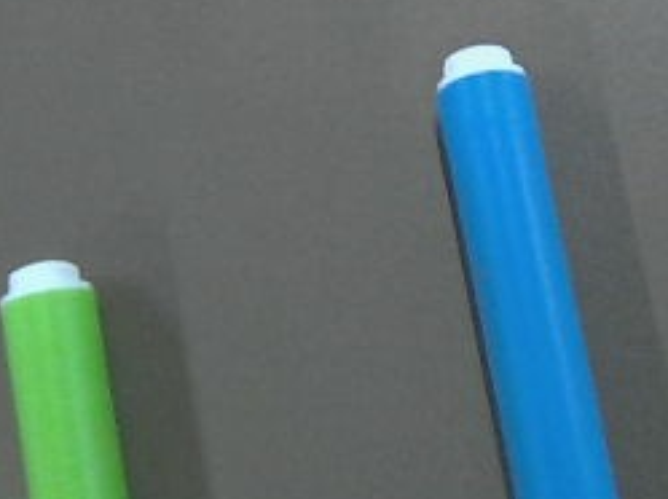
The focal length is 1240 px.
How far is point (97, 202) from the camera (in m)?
0.23
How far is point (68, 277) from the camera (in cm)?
21.2
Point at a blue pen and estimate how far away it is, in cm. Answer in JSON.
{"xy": [540, 355], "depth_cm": 19.3}
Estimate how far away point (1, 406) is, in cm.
21.8
